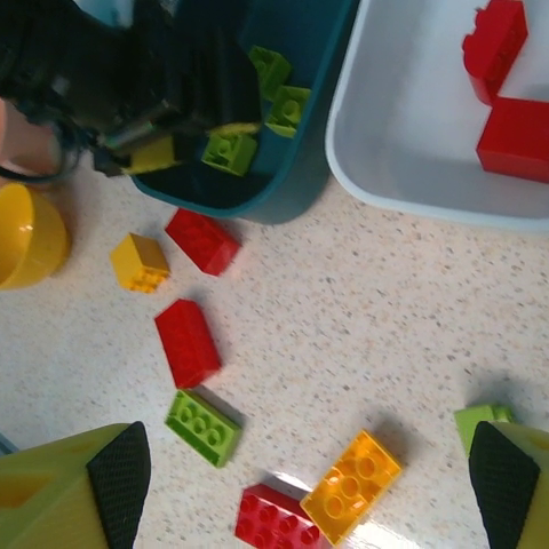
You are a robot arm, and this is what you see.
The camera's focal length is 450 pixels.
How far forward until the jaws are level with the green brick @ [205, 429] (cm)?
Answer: 18.0 centimetres ahead.
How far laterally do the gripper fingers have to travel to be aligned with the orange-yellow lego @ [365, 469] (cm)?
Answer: 3.5 centimetres right, approximately.
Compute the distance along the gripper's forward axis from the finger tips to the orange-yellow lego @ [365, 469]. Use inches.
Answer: Approx. 4.6 inches.
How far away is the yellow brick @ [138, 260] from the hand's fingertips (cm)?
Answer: Around 31.7 centimetres, I'd say.
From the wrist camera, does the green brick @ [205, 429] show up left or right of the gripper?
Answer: It's left for the green brick @ [205, 429].
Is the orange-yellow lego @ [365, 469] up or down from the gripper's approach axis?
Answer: Move down.
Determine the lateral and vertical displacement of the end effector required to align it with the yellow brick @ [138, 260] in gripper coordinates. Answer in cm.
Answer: It's 13.9 centimetres left and 7.9 centimetres down.
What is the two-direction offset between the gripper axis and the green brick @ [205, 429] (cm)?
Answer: Shift 7.5 centimetres left and 17.5 centimetres down.
